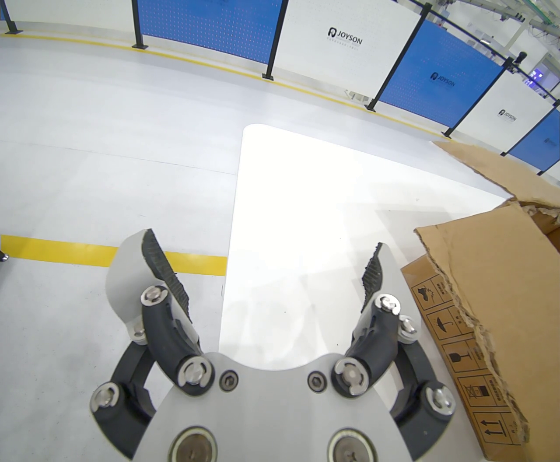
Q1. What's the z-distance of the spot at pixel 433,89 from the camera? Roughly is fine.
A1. about 101 inches

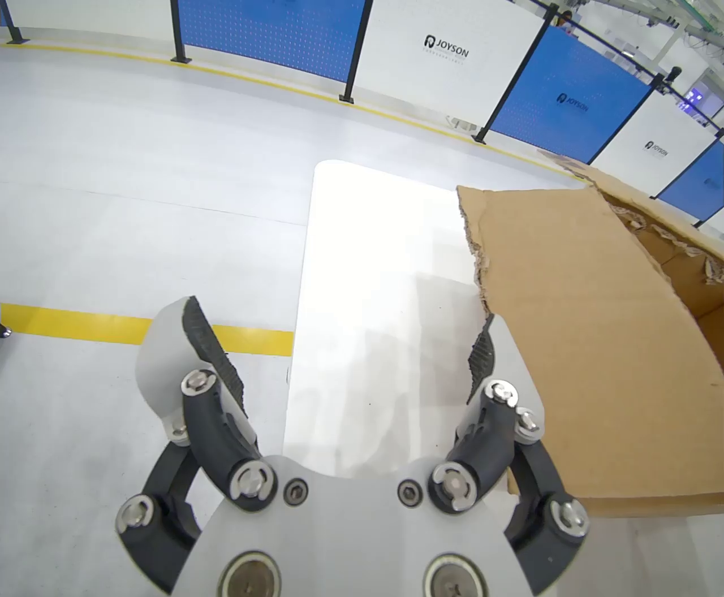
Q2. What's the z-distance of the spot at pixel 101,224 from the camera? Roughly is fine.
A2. about 40 inches

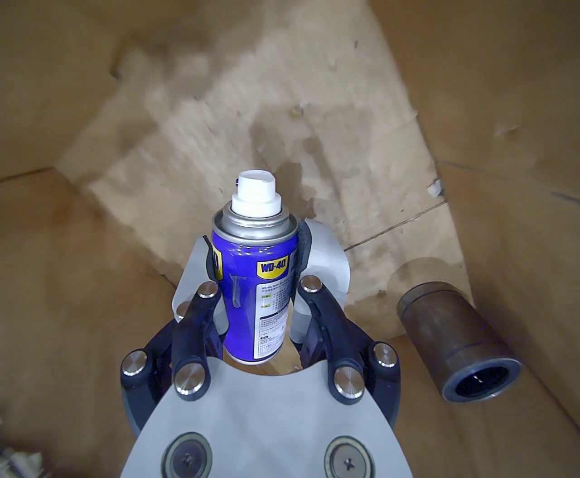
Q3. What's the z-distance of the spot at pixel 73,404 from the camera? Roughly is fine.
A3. about 4 inches

